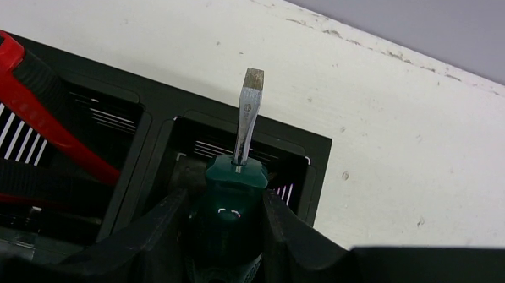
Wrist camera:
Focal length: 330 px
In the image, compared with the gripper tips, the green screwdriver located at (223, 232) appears lower.
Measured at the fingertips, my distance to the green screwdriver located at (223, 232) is 0.027 metres.
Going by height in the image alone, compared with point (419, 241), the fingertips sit higher.
